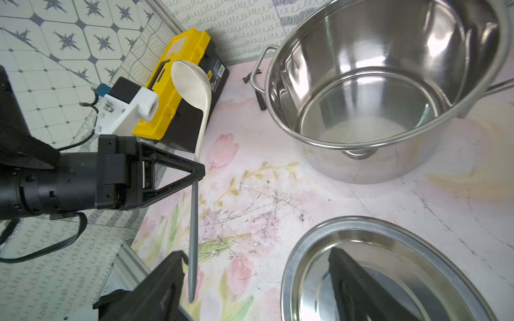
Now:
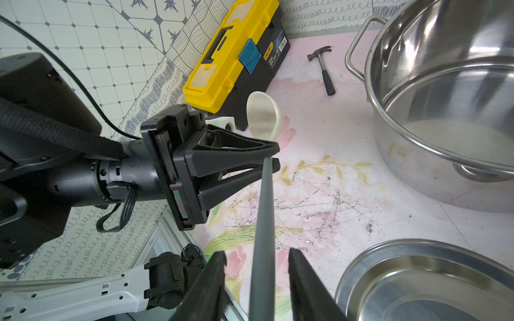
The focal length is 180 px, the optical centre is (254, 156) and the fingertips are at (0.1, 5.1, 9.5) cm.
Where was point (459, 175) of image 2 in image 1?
[349, 158]
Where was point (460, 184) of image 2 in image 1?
[353, 165]
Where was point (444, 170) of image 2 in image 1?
[339, 157]
